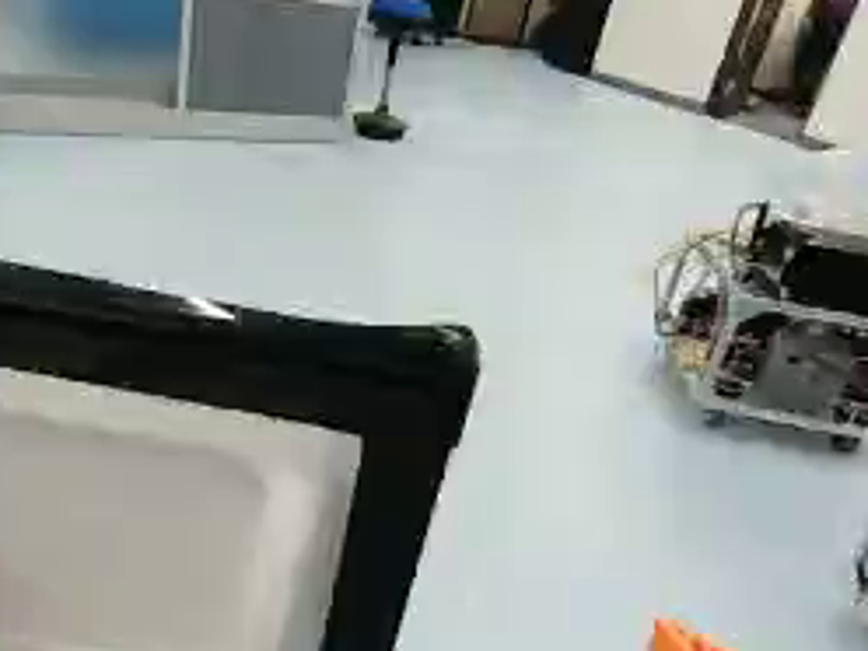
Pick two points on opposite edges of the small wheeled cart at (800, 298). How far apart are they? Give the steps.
True span ≈ 47.7 cm
Edges: (772, 424), (817, 222)
Span in the image = √((817 − 772)² + (424 − 222)²) = 207 px
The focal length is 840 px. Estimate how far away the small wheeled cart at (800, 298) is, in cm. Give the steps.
Distance = focal length × true span ÷ span in the image = 840 × 47.7 ÷ 207 = 193.6 cm
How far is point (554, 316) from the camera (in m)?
2.569
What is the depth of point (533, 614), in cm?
139.0
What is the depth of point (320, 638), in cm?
33.4
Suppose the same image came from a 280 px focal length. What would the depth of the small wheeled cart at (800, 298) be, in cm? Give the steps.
Distance = focal length × true span ÷ span in the image = 280 × 47.7 ÷ 207 = 64.5 cm
